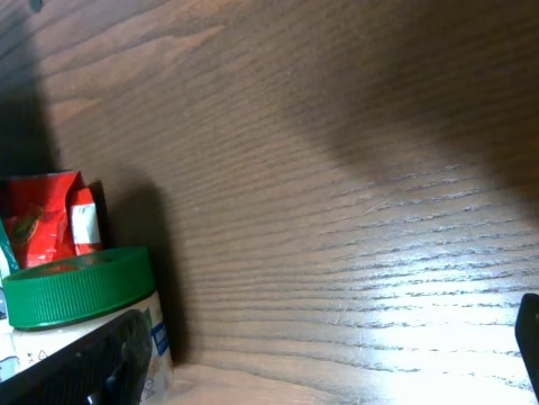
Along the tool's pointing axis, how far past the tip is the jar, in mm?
62 millimetres.
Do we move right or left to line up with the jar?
Left.
